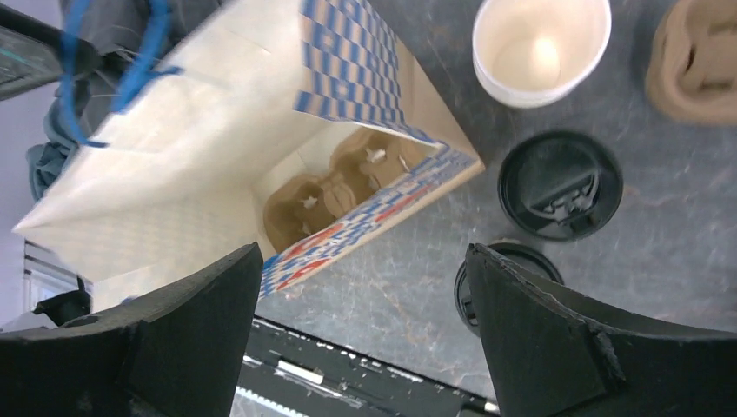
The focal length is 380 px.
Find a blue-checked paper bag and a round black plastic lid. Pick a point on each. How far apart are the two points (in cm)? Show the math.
Blue-checked paper bag: at (129, 229), depth ≈ 31.5 cm
Round black plastic lid: at (561, 184), depth ≈ 28.6 cm
Gap in the image plane ≈ 35.2 cm
Depth gap = 31.5 − 28.6 = 2.9 cm
Straight-line distance = √(gap in the image plane² + depth gap²) = √(35.2² + 2.9²) = 35.3 cm
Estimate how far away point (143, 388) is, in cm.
7.0
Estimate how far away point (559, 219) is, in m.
0.289
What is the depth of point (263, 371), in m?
0.543
